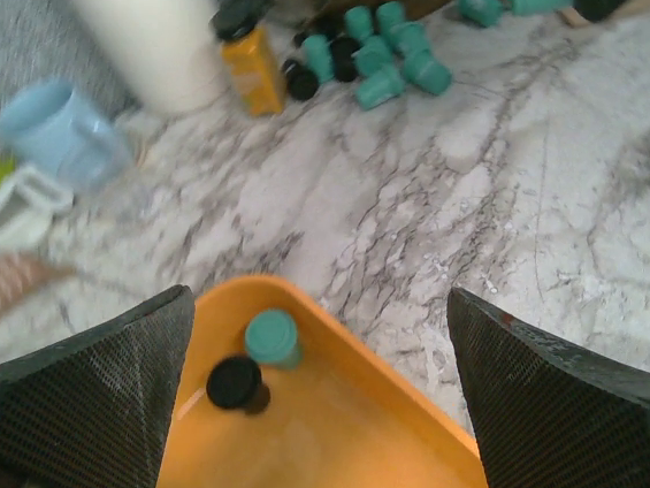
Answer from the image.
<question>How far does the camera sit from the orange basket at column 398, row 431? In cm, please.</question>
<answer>27.7</answer>
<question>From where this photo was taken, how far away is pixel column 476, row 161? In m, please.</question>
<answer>0.385</answer>
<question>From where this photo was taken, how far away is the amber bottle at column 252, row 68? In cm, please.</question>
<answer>43.6</answer>
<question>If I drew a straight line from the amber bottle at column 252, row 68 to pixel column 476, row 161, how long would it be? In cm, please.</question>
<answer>23.0</answer>
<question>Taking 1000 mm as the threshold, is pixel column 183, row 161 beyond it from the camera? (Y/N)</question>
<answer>N.</answer>
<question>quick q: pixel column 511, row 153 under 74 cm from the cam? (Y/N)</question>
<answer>Y.</answer>
